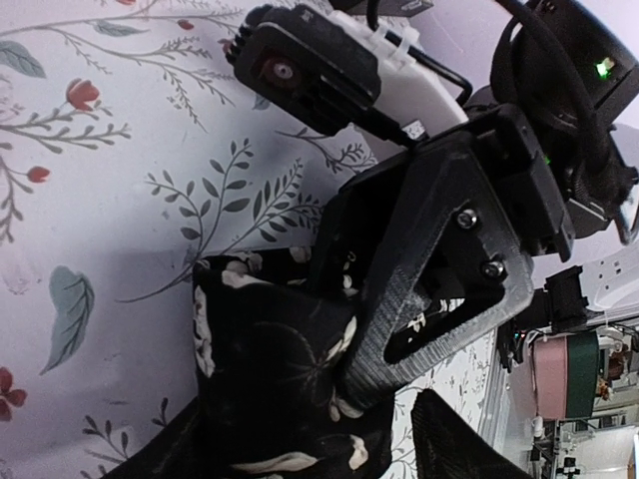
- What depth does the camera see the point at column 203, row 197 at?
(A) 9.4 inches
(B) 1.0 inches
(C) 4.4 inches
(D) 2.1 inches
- C
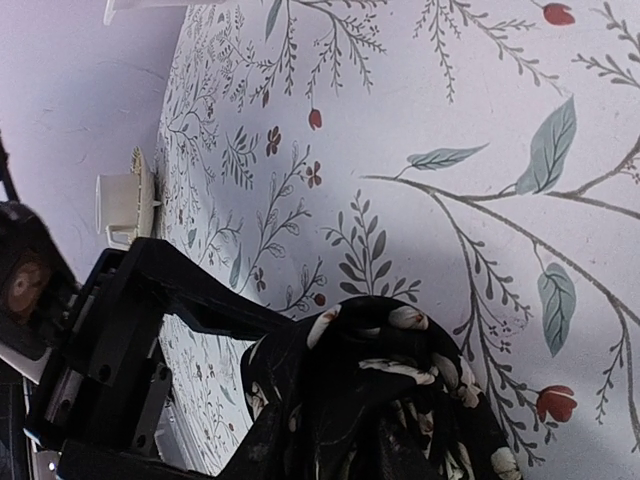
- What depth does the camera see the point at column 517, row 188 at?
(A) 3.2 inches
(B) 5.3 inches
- A
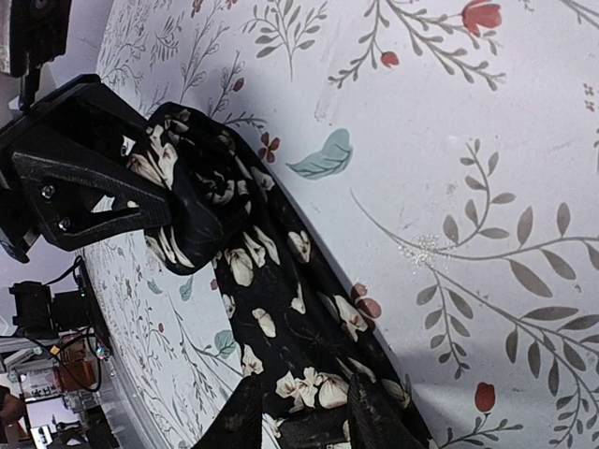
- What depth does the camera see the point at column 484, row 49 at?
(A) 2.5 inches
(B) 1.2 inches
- A
